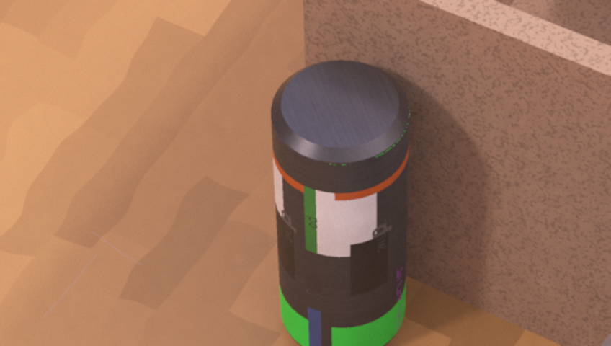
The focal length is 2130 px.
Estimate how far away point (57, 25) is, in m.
1.029
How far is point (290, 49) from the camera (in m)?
1.015
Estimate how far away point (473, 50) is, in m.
0.799
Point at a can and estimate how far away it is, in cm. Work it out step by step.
Pixel: (341, 203)
Edge pixels: (275, 202), (407, 202)
Apparent size = 407 - 275 = 132 px
Physical size ≈ 5.2 cm
Depth = focal length * physical size / apparent size = 2130 * 5.2 / 132 = 83.9 cm
